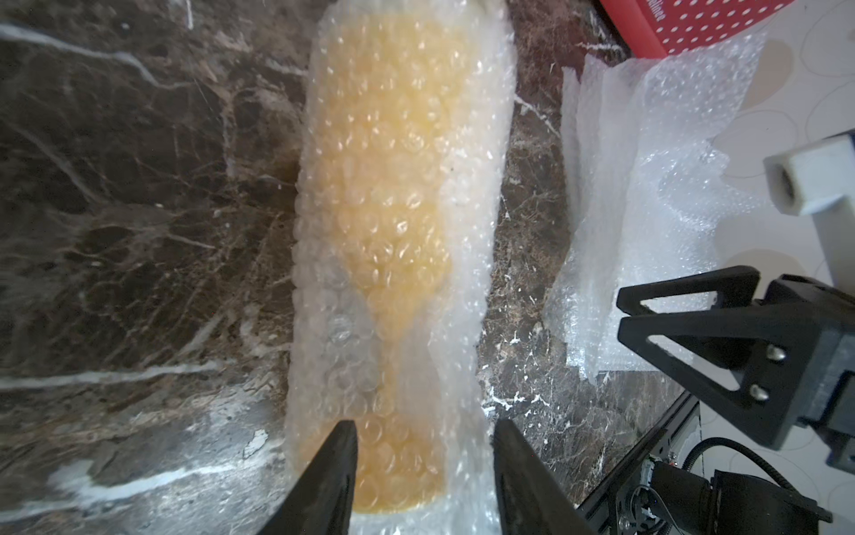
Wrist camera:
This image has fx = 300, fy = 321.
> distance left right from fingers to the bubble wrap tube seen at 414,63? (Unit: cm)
left 0.3 cm
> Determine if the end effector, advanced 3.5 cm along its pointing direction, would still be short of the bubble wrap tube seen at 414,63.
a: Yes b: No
a
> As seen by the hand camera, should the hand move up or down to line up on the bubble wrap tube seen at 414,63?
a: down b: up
b
